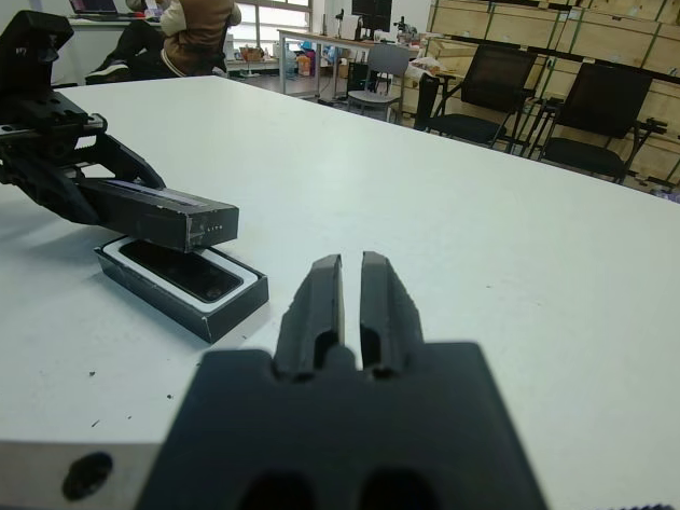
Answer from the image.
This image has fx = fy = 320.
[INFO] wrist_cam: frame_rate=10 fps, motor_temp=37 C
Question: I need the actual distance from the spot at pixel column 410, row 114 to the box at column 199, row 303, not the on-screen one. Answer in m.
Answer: 2.981

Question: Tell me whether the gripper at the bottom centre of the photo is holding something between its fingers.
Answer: No, there is nothing between its two fingers.

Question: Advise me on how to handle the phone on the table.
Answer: Lift it gently by its edges so that the screen doesn't get scratched or dropped.

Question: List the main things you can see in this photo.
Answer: I can see two robot grippers, an open box with a phone in it, a white table, several chairs, a person, a monitor and large wooden crates.

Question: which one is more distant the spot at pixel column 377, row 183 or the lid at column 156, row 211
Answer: spot at pixel column 377, row 183

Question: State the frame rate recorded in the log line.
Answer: The frame rate recorded is 10 fps.

